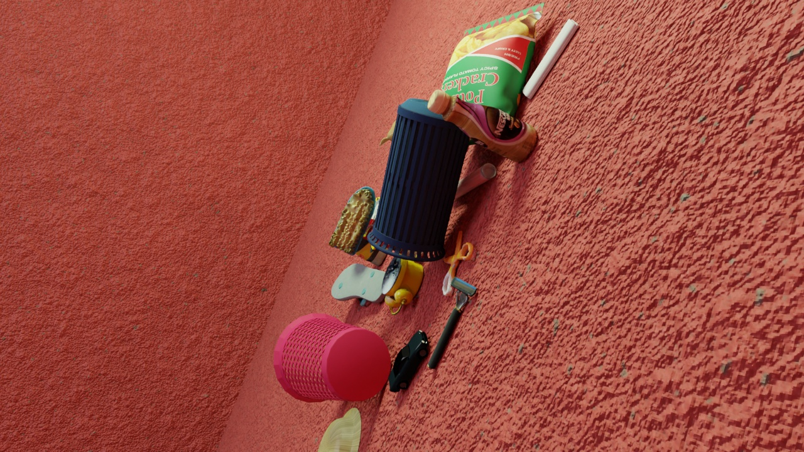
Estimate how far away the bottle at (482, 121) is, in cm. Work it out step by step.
Edges: (429, 97), (533, 149)
True size parallel to the image plane ~ 17.1 cm
Apparent size = sqrt((533 - 429)**2 + (149 - 97)**2) = 116 px
Focal length ~ 580 px
Distance = focal length * true size / apparent size = 580 * 17.1 / 116 = 85.5 cm
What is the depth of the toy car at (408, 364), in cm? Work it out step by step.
Edges: (425, 333), (390, 390)
True size parallel to the image plane ~ 11.0 cm
Apparent size = sqrt((425 - 390)**2 + (390 - 333)**2) = 67 px
Distance = focal length * true size / apparent size = 580 * 11.0 / 67 = 95.2 cm
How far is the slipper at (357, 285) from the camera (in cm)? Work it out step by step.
Edges: (331, 286), (382, 286)
True size parallel to the image plane ~ 11.9 cm
Apparent size = 382 - 331 = 51 px
Distance = focal length * true size / apparent size = 580 * 11.9 / 51 = 135.3 cm
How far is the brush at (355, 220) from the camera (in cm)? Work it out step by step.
Edges: (370, 187), (342, 251)
True size parallel to the image plane ~ 13.5 cm
Apparent size = sqrt((370 - 342)**2 + (251 - 187)**2) = 70 px
Distance = focal length * true size / apparent size = 580 * 13.5 / 70 = 111.9 cm
